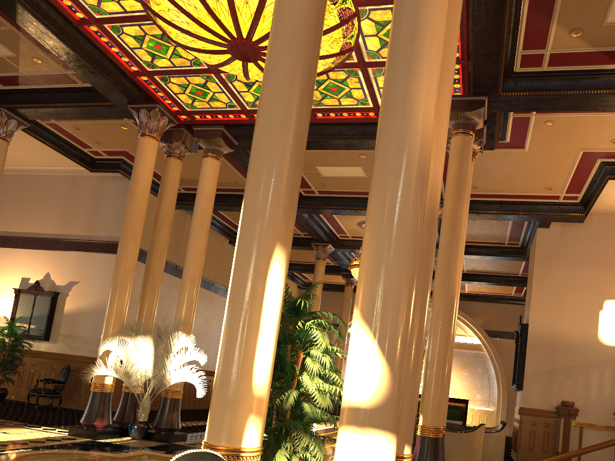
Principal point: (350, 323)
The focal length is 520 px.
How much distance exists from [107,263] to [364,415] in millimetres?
12492

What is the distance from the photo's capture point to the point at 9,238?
1428 cm

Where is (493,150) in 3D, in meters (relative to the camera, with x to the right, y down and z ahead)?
(2.60, -3.16, 9.53)

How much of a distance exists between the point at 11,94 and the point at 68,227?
14.4 ft

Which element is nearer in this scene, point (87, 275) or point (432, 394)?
point (432, 394)

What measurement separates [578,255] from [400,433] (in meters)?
11.1

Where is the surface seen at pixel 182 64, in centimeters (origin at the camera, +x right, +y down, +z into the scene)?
(-275, -421, 847)

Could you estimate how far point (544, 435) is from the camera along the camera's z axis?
12582 millimetres

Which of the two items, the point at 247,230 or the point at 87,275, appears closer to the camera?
the point at 247,230

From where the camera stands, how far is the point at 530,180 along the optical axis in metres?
11.3

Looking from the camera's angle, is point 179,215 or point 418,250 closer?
point 418,250

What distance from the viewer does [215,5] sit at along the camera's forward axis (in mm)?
6311

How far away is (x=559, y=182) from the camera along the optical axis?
1124cm

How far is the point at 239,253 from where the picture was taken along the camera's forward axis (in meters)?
3.22

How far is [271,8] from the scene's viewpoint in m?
6.29

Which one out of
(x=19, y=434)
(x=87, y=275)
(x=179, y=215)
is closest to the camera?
(x=19, y=434)

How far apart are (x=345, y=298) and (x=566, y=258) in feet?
31.9

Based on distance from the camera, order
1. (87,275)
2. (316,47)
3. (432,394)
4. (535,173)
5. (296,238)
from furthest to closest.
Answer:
(296,238) → (87,275) → (535,173) → (432,394) → (316,47)

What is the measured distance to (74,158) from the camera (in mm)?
12503

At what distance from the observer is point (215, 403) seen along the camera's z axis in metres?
3.11

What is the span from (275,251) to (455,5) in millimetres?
2540

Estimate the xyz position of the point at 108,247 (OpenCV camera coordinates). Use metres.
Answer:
(-6.23, -1.96, 13.49)

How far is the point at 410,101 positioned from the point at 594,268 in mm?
11350
